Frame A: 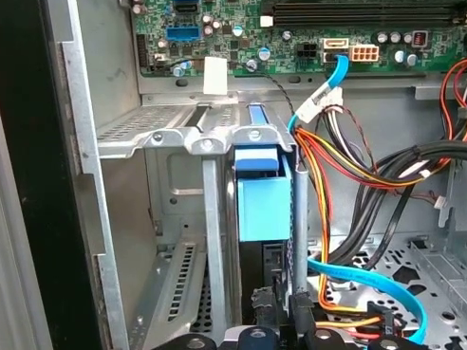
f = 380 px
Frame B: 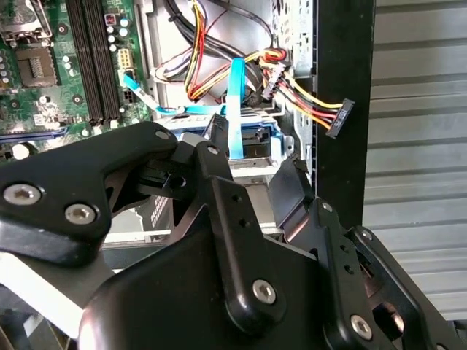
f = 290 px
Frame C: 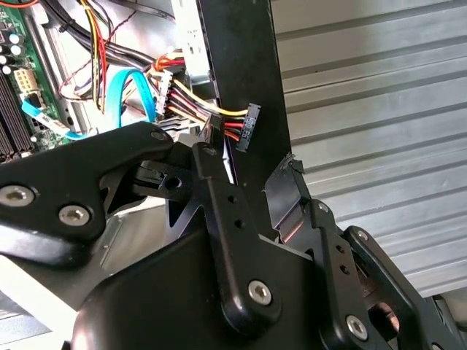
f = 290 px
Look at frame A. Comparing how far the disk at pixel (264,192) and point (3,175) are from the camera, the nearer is the disk at pixel (264,192).
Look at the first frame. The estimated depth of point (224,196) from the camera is 16.2 centimetres.
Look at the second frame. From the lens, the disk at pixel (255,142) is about 21.9 centimetres away.
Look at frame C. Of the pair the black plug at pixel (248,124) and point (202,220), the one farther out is the black plug at pixel (248,124).
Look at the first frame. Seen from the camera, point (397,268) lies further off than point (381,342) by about 19.7 centimetres.
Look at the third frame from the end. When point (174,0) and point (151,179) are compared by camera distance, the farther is point (151,179).
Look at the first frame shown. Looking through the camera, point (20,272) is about 35.0 centimetres away.
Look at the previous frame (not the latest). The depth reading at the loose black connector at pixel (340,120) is 17.9 centimetres.
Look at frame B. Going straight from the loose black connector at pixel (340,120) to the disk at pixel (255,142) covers 6.4 centimetres.
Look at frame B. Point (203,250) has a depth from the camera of 7.5 centimetres.
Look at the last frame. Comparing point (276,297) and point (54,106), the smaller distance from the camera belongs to point (276,297).
